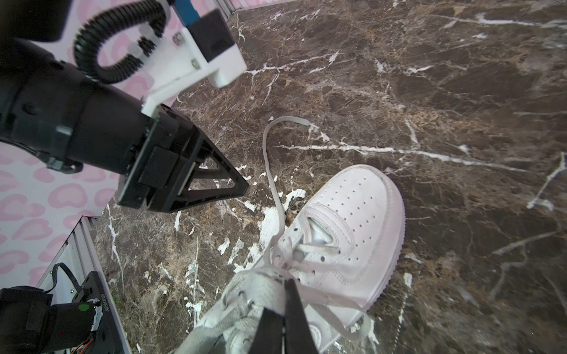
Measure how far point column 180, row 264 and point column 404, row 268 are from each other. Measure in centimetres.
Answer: 31.9 centimetres.
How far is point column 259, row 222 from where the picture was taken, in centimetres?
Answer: 28.5 centimetres.
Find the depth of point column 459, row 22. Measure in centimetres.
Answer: 25.7 centimetres.
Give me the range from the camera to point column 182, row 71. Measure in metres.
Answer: 0.154 metres.
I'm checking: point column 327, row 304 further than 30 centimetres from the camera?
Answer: No.
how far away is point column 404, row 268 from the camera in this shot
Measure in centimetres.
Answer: 19.1 centimetres.
